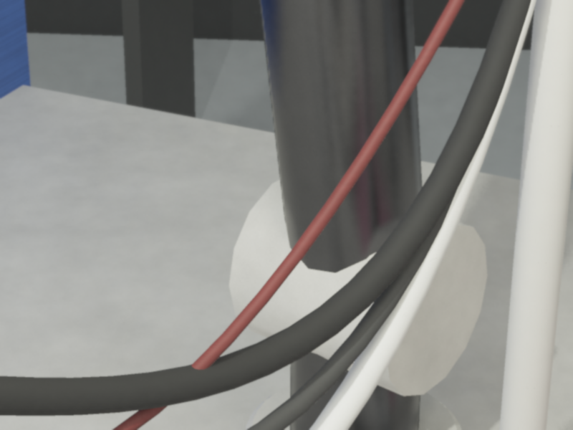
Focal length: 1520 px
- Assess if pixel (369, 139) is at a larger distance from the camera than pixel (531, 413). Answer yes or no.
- no
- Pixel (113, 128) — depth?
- 1325 mm
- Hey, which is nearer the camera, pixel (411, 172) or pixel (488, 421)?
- pixel (411, 172)
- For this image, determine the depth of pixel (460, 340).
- 822 mm
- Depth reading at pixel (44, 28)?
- 3792 mm
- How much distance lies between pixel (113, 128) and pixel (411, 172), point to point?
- 608 mm
